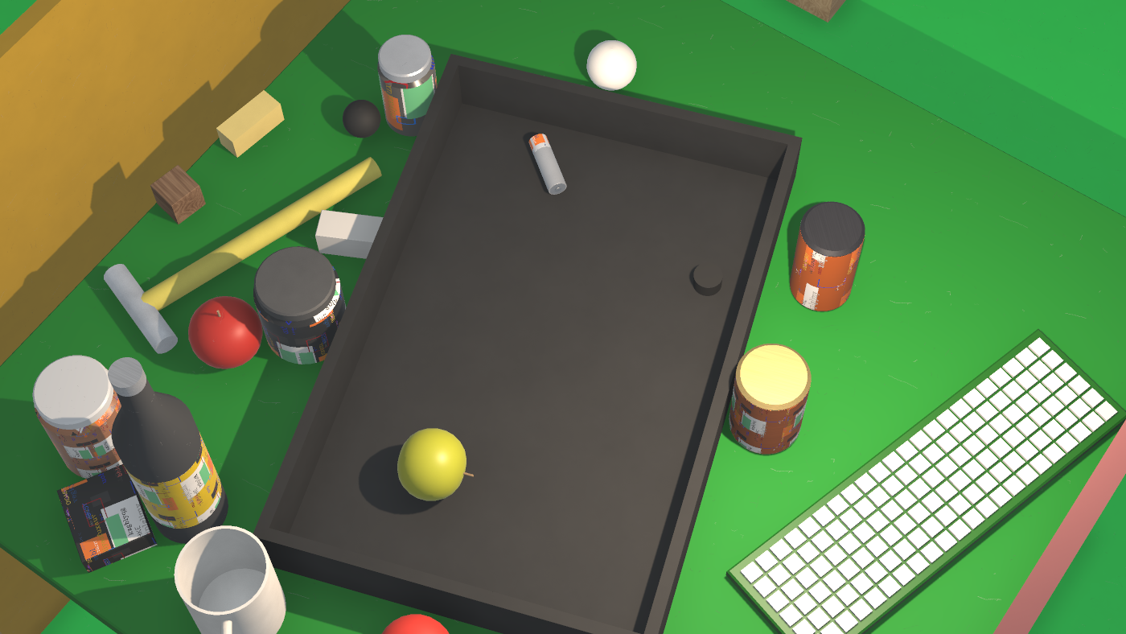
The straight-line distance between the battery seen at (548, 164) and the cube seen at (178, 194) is 0.41m.
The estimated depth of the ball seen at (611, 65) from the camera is 2.06m.
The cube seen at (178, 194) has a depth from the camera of 2.00m.
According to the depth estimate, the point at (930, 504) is 1.84m from the camera.
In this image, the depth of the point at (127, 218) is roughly 2.18m.
